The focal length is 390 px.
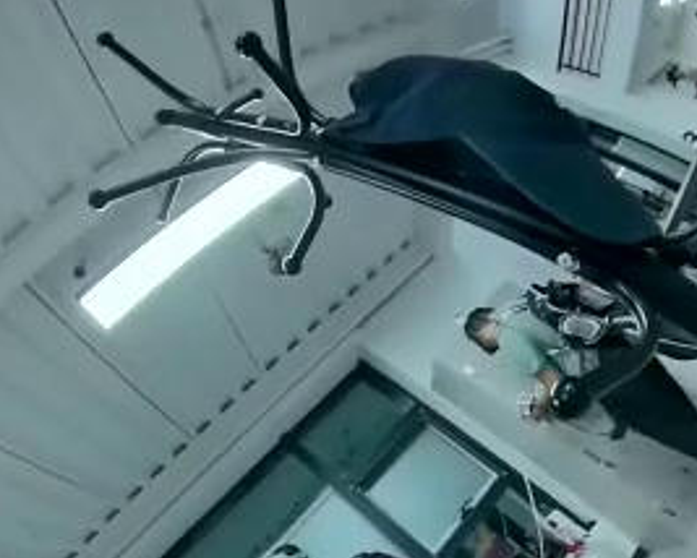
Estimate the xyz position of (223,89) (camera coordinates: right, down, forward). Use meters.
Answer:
(-0.563, -0.910, 1.842)

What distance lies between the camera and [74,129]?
140.2 centimetres

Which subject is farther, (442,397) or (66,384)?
(442,397)

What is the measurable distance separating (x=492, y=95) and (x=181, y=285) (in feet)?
6.75

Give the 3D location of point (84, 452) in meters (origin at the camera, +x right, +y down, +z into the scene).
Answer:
(-1.547, 0.913, 1.850)

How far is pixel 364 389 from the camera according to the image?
3.24 meters

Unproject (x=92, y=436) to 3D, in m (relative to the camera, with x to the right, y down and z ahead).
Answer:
(-1.485, 0.821, 1.877)

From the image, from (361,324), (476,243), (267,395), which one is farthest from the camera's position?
(476,243)

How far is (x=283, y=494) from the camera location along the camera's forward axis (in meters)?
2.67

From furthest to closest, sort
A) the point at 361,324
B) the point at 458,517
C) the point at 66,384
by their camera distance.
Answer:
the point at 361,324 > the point at 458,517 > the point at 66,384

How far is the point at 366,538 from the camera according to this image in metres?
2.34

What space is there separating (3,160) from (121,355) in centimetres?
111.3

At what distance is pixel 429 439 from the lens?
281.2cm

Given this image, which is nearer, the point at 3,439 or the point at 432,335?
the point at 3,439

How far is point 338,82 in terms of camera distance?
2330 mm

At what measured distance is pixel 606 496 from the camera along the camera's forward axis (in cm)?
182.8

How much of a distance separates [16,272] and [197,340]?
3.805 ft

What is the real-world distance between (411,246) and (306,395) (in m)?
1.68

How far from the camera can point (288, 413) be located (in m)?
2.88

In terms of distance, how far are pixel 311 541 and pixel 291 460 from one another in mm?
682

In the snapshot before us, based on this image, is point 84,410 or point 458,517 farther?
point 458,517

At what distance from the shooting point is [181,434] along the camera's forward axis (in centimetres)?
244.3

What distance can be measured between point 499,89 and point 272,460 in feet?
10.21
